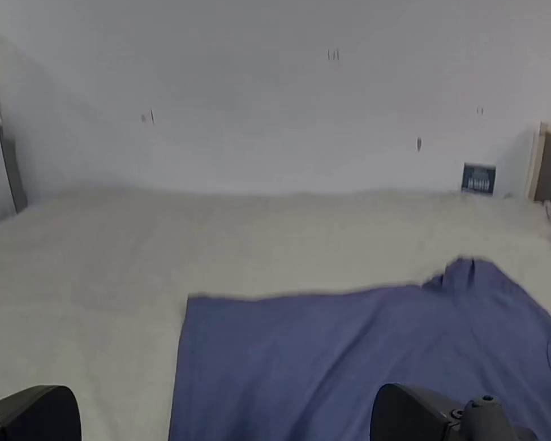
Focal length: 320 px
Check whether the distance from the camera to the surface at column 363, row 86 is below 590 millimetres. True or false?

false

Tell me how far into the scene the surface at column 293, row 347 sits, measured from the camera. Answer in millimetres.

417 millimetres

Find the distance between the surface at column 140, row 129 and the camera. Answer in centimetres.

105.6 centimetres

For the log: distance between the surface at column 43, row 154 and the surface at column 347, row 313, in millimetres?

1262 millimetres

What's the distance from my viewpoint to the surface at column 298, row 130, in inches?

42.9 inches

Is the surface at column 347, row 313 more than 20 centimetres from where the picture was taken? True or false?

true

